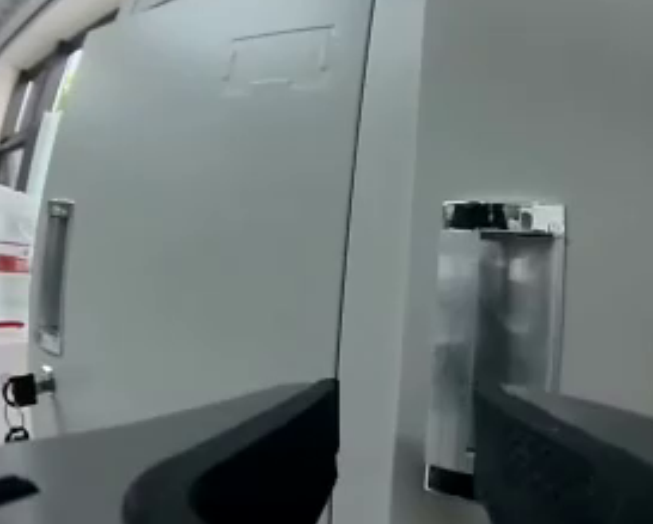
How far does the handle near (501, 305) lie from the point of view of this shot?
approximately 12.0 cm

How much more distant from the viewpoint is pixel (247, 309) than pixel (560, 61)?
approximately 6.5 cm

Estimate depth: pixel (491, 326).
approximately 12.1 cm

What's farther from the viewpoint: pixel (125, 3) or pixel (367, 187)?
pixel (125, 3)

For this image, determine the depth of pixel (441, 254).
approximately 13.2 cm

what depth is pixel (589, 247) at
approximately 10.5 cm

What's the length of the vector from pixel (589, 247) to the handle near (501, 305)?
approximately 3.8 cm

